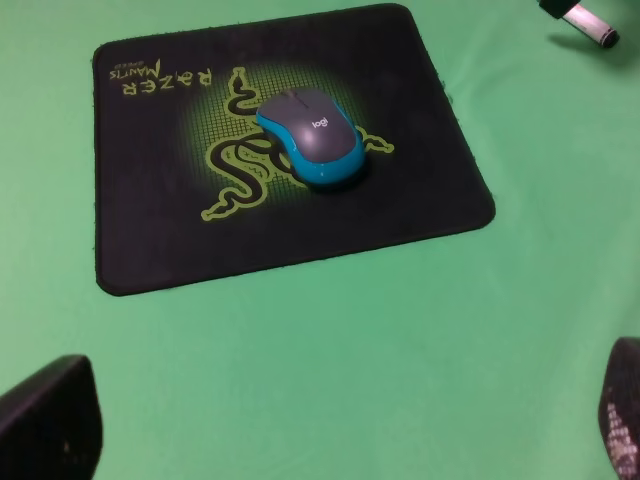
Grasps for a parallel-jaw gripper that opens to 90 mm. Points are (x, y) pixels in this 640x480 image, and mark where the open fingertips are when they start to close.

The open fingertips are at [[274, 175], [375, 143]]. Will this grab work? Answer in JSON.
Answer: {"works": true}

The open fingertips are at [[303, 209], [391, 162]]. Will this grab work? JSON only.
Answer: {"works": false, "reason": "slips"}

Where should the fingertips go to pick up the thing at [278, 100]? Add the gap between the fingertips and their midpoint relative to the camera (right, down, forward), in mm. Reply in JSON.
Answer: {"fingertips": [[266, 159], [353, 121]], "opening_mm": 74, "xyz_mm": [-11, -77, 449]}

